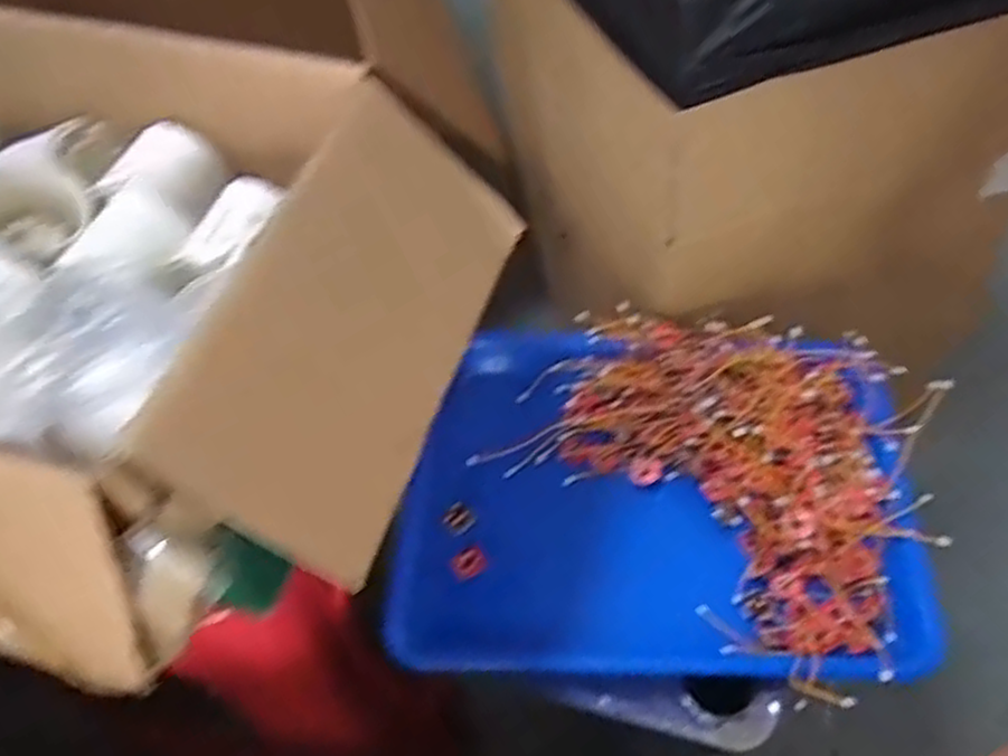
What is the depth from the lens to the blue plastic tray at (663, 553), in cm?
55.1
